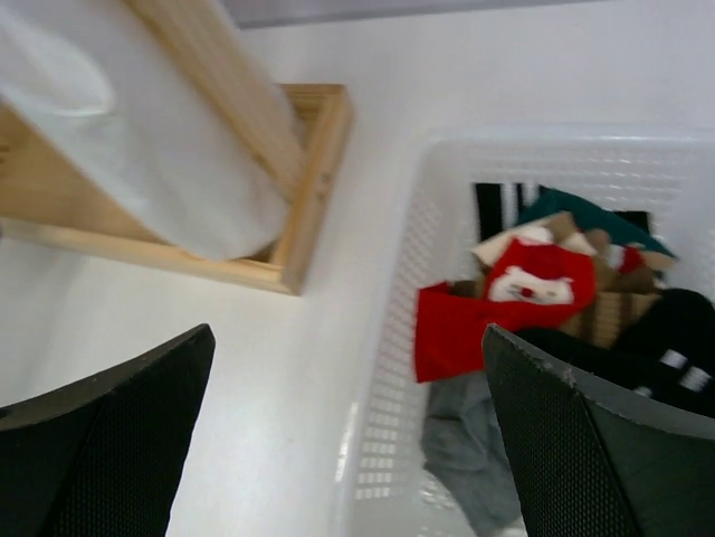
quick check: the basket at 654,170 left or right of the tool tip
right
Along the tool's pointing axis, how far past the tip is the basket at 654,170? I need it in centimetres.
19.4 centimetres
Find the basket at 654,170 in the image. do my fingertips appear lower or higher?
lower
